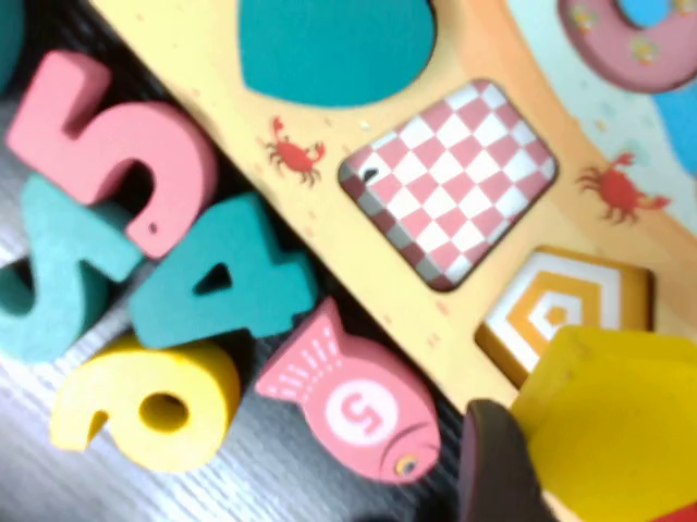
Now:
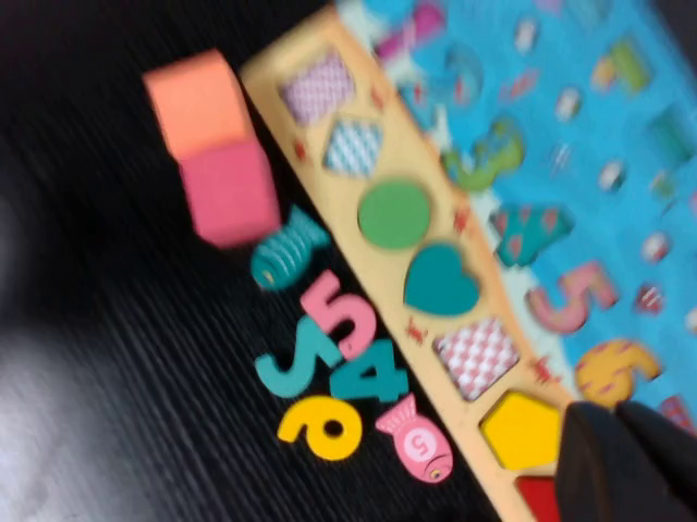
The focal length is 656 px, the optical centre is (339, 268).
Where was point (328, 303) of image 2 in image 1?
[75, 137]
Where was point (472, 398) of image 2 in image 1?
[453, 280]
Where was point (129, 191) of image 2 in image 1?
out of view
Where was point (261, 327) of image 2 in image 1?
out of view
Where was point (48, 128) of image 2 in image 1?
out of view
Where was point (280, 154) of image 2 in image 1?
out of view
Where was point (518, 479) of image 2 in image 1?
hidden
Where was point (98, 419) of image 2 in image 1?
out of view
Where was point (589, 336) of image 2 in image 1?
out of view
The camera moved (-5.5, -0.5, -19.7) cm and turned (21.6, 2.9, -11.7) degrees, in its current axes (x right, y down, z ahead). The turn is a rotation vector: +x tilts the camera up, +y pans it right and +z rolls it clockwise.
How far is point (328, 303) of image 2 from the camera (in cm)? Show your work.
In image 1: (75, 137)
Lens distortion: small
Without the rotation = (75, 137) rotated by (-21.6, -2.9, 11.7) degrees = (48, 331)
Parallax in x = 48 - 328 = -280 px
Pixels from centre = 48 - 339 = -291 px
Depth = (focal length · move right - pixels from centre · move ahead) / parallax = (656 · (-5.5) - (-291) · (-19.7)) / (-280) = (-3608 - 5732.7) / (-280) = -9340.7 / (-280) = 33.4 cm
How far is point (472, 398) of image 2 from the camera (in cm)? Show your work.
In image 1: (453, 280)
Lens distortion: small
Without the rotation = (453, 280) rotated by (-21.6, -2.9, 11.7) degrees = (396, 561)
Parallax in y = 561 - 398 = 163 px
Pixels from centre = 561 - 268 = 293 px
Depth = (focal length · move down - pixels from centre · move ahead) / parallax = (656 · (-0.5) - 293 · (-19.7)) / 163 = (-328 - (-5772.1)) / 163 = 5444.1 / 163 = 33.4 cm
